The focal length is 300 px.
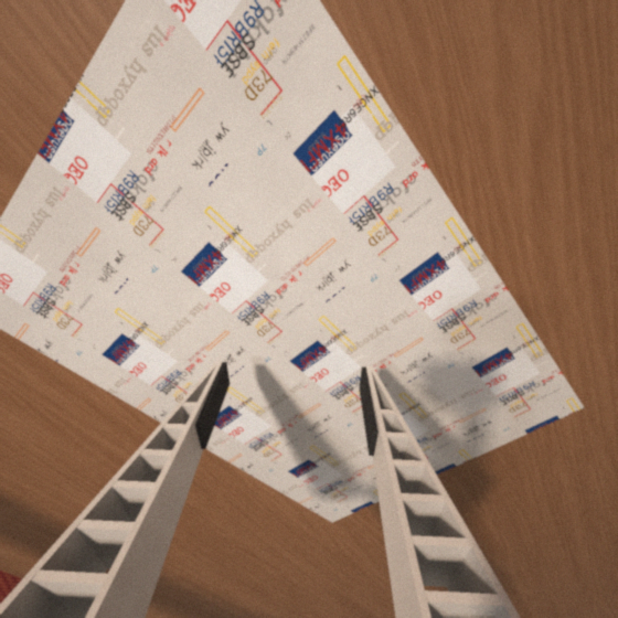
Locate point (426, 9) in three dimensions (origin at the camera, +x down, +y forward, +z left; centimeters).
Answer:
(-9.8, 9.9, -3.9)

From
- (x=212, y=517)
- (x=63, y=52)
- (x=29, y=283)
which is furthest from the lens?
(x=212, y=517)

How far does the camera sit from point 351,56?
4.12 inches

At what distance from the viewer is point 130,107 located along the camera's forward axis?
112mm

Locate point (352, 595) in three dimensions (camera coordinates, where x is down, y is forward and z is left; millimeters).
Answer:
(326, 343, -50)

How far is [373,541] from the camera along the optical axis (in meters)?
0.28

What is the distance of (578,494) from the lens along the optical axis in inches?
9.51

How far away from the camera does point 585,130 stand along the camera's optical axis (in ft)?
0.38

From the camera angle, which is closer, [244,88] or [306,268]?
[244,88]

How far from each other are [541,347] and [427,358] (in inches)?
2.45

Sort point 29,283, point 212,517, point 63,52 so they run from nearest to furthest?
point 63,52 < point 29,283 < point 212,517

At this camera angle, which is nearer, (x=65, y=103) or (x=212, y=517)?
(x=65, y=103)

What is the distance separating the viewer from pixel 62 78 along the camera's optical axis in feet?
0.35

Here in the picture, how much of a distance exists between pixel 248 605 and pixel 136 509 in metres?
0.39

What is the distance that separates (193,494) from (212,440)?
0.235 feet

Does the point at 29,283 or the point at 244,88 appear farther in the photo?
the point at 29,283

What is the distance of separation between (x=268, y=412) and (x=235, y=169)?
0.14 meters

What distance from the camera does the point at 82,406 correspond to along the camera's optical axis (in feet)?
0.62

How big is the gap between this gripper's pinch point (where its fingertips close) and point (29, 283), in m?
0.14

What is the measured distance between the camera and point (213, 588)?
333mm

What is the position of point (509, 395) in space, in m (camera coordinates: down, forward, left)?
(0.054, 0.186, -0.124)

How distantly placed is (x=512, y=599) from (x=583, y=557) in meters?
0.11

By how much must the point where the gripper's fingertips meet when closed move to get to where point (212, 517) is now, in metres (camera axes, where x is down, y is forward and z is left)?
(0.146, 0.113, 0.075)

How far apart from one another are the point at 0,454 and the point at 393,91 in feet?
1.07

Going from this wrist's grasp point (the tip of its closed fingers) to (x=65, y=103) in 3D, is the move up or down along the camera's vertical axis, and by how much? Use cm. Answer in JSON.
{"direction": "up", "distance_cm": 10.8}

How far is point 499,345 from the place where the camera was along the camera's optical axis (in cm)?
16.7

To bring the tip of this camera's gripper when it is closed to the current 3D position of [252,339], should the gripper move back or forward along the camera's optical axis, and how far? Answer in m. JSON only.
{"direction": "forward", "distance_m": 0.020}
